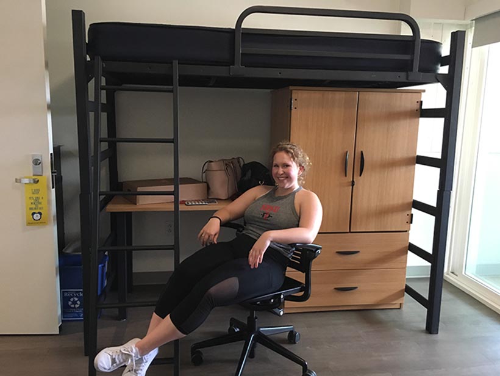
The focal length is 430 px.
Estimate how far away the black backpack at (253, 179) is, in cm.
303.5
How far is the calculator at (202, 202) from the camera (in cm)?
289.2
